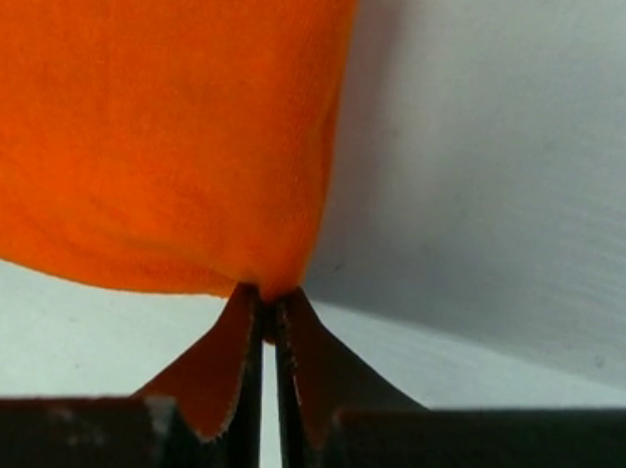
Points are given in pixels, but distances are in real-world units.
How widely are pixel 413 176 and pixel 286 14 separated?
0.124ft

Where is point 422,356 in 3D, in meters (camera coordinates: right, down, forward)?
(0.024, 0.027, 0.150)

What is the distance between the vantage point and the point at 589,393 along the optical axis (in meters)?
0.140

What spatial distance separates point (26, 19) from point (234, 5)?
4.3 cm

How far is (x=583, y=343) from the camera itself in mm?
132

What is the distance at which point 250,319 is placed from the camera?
115mm

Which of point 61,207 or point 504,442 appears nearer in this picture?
point 504,442

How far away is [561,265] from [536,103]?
3.3 cm

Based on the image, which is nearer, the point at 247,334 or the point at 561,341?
the point at 247,334

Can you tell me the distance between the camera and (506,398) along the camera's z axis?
0.150 metres

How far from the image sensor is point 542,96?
0.103 metres

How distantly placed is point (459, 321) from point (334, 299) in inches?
1.07

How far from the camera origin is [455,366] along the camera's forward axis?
5.86 inches

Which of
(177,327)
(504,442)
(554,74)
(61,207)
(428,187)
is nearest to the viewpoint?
(504,442)

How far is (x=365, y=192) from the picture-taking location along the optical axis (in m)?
0.127

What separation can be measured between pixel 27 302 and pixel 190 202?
9.4 centimetres

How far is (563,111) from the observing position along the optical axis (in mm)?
104

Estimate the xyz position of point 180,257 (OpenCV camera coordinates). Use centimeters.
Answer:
(-2.9, 0.5, 14.1)

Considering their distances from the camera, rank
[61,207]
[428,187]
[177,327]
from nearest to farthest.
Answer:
[428,187] < [61,207] < [177,327]

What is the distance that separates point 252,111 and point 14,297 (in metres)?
0.122

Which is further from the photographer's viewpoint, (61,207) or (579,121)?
(61,207)

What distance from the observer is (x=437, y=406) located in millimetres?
165

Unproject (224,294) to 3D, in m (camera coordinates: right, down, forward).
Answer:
(-0.020, 0.013, 0.149)
